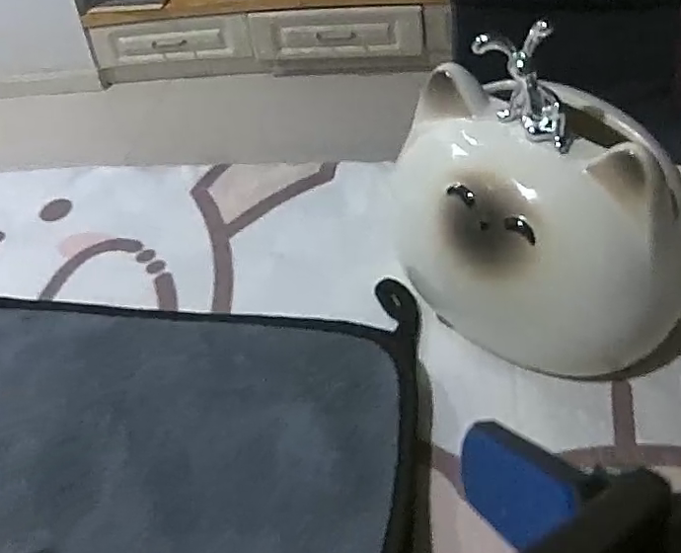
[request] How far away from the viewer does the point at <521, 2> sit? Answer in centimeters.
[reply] about 101.0 cm
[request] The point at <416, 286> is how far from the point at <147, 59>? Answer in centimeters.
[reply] about 191.2 cm
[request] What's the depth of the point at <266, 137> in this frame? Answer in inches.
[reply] about 73.8 in
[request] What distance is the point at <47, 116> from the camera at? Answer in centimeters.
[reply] about 208.3 cm
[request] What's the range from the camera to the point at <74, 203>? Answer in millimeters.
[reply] about 501 mm
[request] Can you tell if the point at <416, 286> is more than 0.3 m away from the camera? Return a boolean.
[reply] true
